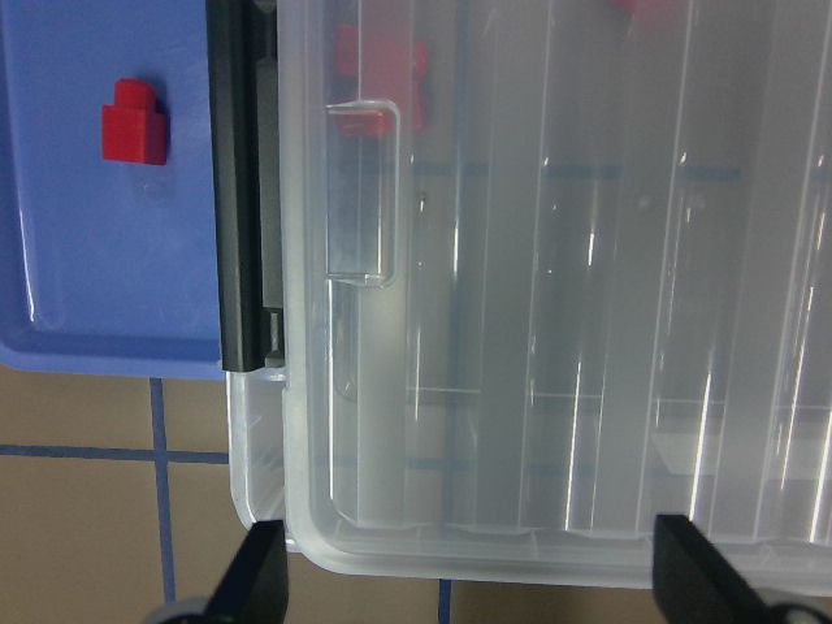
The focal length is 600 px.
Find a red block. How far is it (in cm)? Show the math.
Position in the image: (134, 130)
Edge pixels: (133, 79), (133, 161)
Size in pixels = 161 - 79 = 82 px
Physical size ≈ 5.7 cm
Depth = focal length × physical size / size in pixels = 600 × 5.7 / 82 = 41.7 cm
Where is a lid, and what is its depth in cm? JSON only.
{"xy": [108, 247], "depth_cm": 46.3}
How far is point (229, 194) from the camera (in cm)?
27.8
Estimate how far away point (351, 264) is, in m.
0.297
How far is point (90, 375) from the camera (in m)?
0.485
